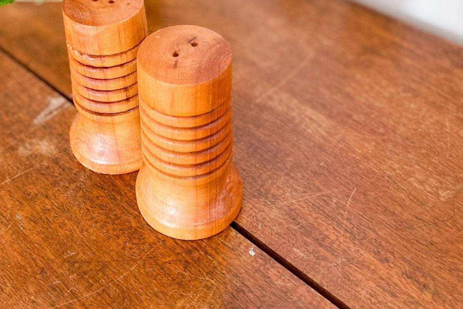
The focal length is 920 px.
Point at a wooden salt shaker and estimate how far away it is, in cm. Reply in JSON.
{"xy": [187, 134], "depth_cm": 42.3}
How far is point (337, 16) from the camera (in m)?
0.615
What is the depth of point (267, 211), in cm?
47.1
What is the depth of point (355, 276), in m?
0.438
